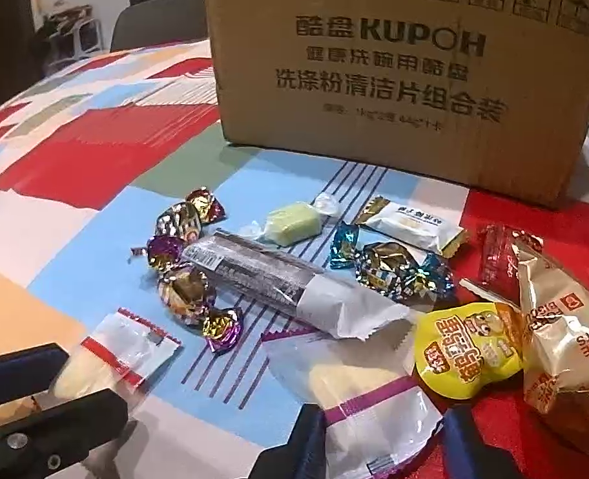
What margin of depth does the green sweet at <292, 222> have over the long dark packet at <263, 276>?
3.2 cm.
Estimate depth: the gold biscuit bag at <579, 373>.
8.2 cm.
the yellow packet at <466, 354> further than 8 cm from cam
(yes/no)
Yes.
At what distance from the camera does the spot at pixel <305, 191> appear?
22.9 cm.
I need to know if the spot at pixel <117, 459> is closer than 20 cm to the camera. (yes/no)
Yes.
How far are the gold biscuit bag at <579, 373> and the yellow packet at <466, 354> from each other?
4.0 cm.
